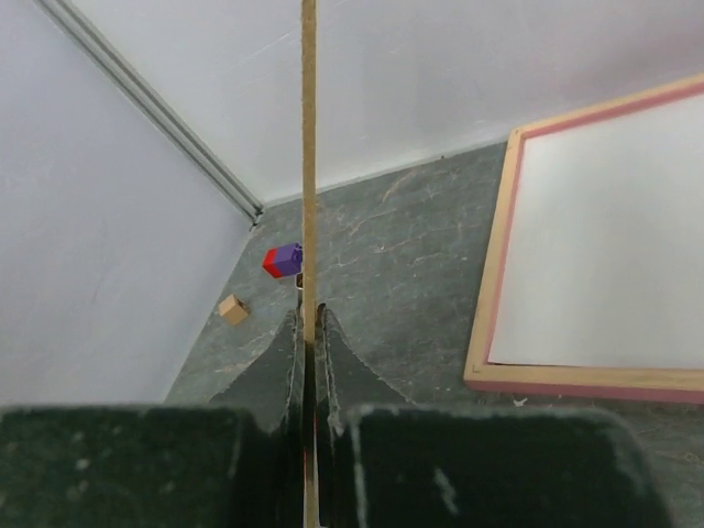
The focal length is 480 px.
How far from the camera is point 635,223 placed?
440 millimetres

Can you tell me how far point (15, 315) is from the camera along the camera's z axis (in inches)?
23.46

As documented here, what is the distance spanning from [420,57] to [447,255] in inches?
9.95

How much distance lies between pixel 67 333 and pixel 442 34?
635mm

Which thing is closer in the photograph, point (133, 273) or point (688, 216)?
point (688, 216)

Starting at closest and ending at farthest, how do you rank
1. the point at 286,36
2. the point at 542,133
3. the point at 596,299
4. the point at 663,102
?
the point at 596,299 < the point at 663,102 < the point at 542,133 < the point at 286,36

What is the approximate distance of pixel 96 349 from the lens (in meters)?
0.674

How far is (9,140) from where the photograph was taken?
0.610 meters

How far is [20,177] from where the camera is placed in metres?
0.617

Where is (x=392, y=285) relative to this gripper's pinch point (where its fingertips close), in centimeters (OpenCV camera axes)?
(5.9, 0.8, 41.5)

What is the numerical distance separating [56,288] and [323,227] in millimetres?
394

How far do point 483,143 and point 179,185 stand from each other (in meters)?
0.511

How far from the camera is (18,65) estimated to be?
62.9cm

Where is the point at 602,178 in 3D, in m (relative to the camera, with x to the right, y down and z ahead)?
(0.248, -0.085, 0.490)

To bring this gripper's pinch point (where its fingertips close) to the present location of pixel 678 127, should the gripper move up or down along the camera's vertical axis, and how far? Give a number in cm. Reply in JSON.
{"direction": "up", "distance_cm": 14.9}

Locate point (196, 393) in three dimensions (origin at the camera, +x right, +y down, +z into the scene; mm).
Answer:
(-215, 178, 640)

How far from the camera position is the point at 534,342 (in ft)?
1.367

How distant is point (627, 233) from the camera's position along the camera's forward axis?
437mm

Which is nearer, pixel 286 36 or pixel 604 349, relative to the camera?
pixel 604 349

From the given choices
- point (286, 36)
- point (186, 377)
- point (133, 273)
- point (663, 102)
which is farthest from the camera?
point (133, 273)

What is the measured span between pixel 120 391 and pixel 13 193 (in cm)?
32.0

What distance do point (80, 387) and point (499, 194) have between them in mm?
617

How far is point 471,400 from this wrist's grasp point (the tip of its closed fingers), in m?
0.309

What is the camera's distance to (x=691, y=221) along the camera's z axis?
16.25 inches

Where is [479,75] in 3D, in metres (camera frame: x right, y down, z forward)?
(0.155, -0.231, 0.594)

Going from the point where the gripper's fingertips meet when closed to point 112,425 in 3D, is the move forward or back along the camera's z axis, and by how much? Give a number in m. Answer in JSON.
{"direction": "back", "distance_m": 0.117}

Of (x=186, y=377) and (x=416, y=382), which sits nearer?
(x=416, y=382)
